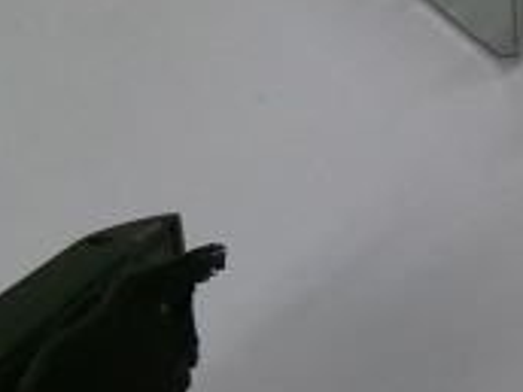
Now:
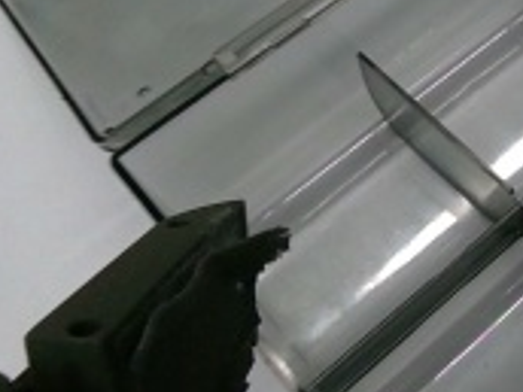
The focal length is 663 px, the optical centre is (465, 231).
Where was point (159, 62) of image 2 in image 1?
out of view
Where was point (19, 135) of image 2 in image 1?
out of view
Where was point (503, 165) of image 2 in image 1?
out of view
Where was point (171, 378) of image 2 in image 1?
on the gripper
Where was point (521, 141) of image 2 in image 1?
out of view
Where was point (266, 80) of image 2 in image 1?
out of view
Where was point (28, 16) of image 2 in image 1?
out of view
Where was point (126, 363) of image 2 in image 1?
on the gripper
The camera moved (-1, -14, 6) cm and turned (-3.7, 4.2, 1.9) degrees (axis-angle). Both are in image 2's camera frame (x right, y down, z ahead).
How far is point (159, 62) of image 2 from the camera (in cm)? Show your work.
Match in image 1: out of view, so can't triangulate
Depth by eye ≈ 20.2 cm
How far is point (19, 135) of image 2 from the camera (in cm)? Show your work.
Match in image 1: out of view, so can't triangulate
Depth by eye ≈ 19.4 cm
